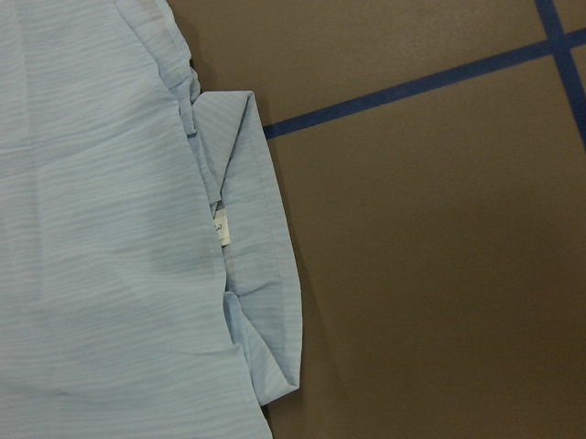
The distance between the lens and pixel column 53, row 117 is 339 millimetres.
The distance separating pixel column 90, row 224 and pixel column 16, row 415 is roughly 153 millimetres.
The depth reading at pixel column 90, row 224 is 317 millimetres.
